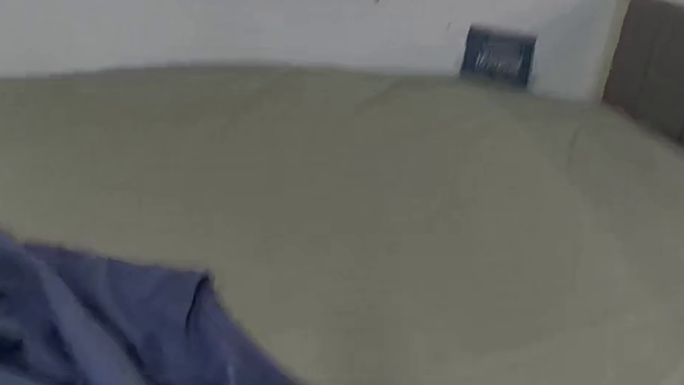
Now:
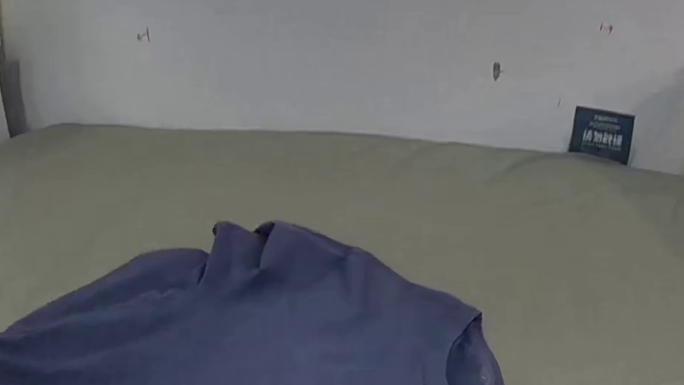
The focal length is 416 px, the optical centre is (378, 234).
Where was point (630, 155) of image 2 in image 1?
[529, 78]
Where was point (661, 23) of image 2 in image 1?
out of view
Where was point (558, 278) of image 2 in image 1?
[416, 212]
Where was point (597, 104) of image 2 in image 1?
[493, 24]
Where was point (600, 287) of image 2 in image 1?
[469, 222]
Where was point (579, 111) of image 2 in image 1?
[473, 32]
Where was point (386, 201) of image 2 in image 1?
[230, 132]
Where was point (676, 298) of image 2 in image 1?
[565, 235]
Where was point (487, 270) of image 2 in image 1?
[328, 205]
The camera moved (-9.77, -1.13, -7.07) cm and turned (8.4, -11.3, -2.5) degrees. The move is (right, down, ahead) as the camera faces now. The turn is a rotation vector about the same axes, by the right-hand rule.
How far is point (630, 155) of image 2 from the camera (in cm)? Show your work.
Match in image 1: (529, 78)
Lens distortion: too large to triangulate
Estimated depth ≈ 99.4 cm
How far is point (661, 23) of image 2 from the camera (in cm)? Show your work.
Match in image 1: out of view, so can't triangulate
Estimated depth ≈ 81.9 cm
